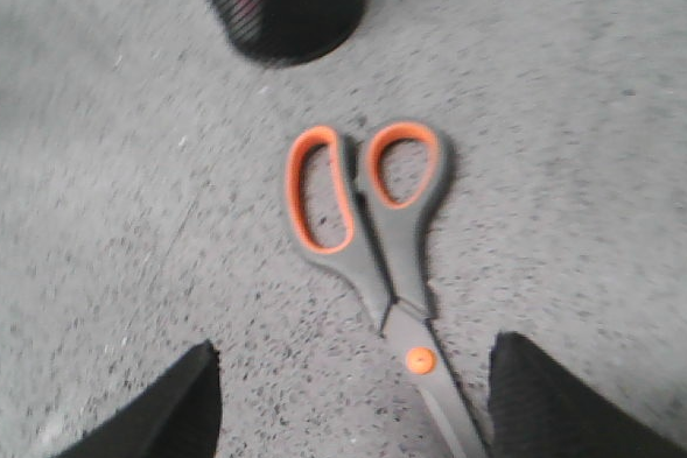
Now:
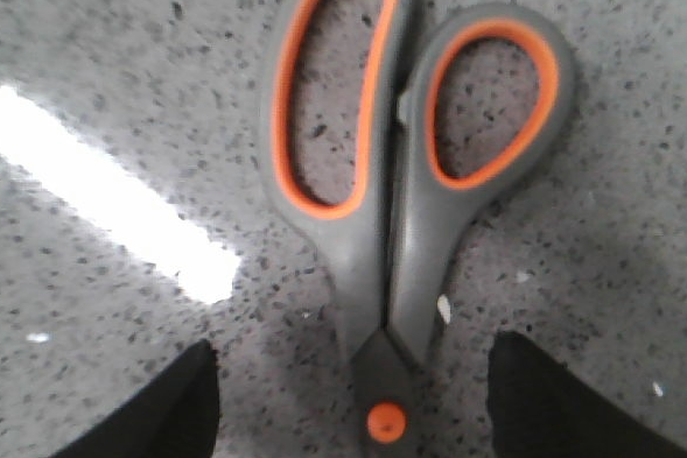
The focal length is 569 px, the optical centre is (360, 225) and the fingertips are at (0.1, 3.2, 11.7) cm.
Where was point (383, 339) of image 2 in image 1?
[397, 309]
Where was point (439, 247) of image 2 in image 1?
[407, 238]
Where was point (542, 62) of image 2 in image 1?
[427, 137]
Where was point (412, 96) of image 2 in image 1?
[361, 176]
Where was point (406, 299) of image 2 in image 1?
[402, 278]
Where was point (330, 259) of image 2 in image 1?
[347, 273]
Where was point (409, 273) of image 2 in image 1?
[397, 262]
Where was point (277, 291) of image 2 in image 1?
[326, 315]
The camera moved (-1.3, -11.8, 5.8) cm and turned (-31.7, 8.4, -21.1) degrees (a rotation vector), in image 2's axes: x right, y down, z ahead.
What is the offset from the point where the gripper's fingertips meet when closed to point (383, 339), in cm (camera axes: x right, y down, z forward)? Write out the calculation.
In image 1: (397, 309)
Lens distortion: small
With the camera's turn undone = (397, 309) rotated by (31.7, -8.4, 21.1) degrees = (340, -21)
Parallax in y = -21 - 339 = -360 px
Pixels from centre = -21 - 225 = -246 px
Depth = (focal length * move down - pixels from centre * move ahead) / parallax = (569 * (-11.8) - (-246) * 5.8) / (-360) = (-6714.2 - (-1426.8)) / (-360) = -5287.4 / (-360) = 14.7 cm
Right of the camera = (x - centre x) * depth / focal length = (383 - 360) * 14.7 / 569 = 0.6 cm
Down from the camera = (y - centre y) * depth / focal length = (339 - 225) * 14.7 / 569 = 2.9 cm
From the fingertips = (right, down, depth) - fingertips = (0.6, 2.9, 14.7) - (0.1, 3.2, 11.7) = (0.5, -0.3, 3.0) cm
If I closed now, would that point be between the fingertips? no
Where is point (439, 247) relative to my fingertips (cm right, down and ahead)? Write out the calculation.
In image 1: (407, 238)
Lens distortion: small
With the camera's turn undone = (407, 238) rotated by (31.7, -8.4, 21.1) degrees = (380, -97)
Parallax in y = -97 - 247 = -344 px
Pixels from centre = -97 - 225 = -322 px
Depth = (focal length * move down - pixels from centre * move ahead) / parallax = (569 * (-11.8) - (-322) * 5.8) / (-344) = (-6714.2 - (-1867.6)) / (-344) = -4846.6 / (-344) = 14.1 cm
Right of the camera = (x - centre x) * depth / focal length = (439 - 360) * 14.1 / 569 = 2.0 cm
Down from the camera = (y - centre y) * depth / focal length = (247 - 225) * 14.1 / 569 = 0.5 cm
From the fingertips = (right, down, depth) - fingertips = (2.0, 0.5, 14.1) - (0.1, 3.2, 11.7) = (1.9, -2.7, 2.4) cm
If I closed now, would that point be between the fingertips? no
